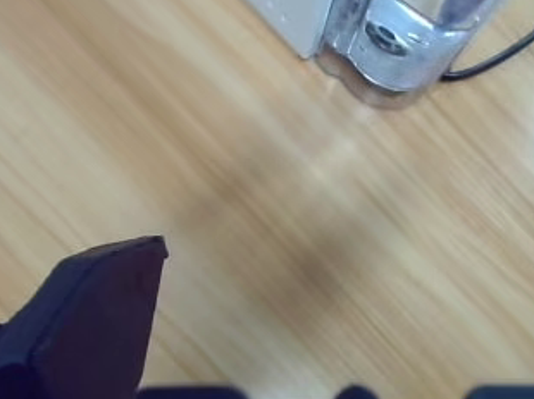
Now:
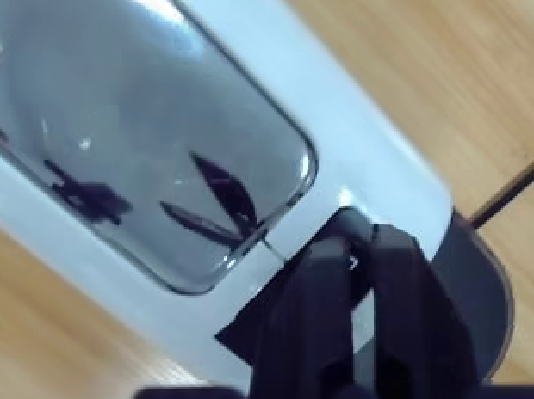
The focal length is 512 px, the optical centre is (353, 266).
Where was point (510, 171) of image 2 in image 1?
out of view
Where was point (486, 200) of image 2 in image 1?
out of view
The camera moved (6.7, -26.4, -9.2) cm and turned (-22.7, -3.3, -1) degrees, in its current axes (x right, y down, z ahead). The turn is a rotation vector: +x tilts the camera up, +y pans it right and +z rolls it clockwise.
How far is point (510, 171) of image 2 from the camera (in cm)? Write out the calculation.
Same point in image 1: out of view, so can't triangulate
Depth ~ 36.6 cm
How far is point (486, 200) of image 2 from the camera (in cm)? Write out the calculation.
Same point in image 1: out of view, so can't triangulate
Depth ~ 36.7 cm
